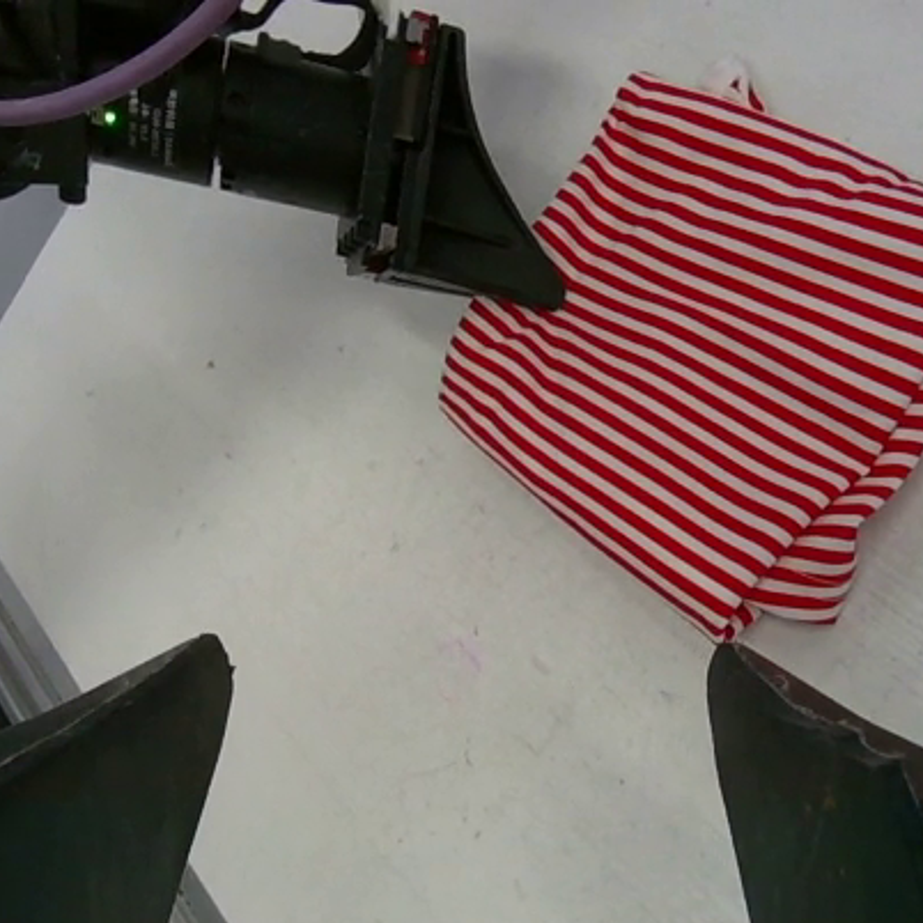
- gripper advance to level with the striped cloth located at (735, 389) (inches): 8
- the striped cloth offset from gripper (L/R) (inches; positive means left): -4
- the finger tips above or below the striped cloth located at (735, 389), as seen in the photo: below
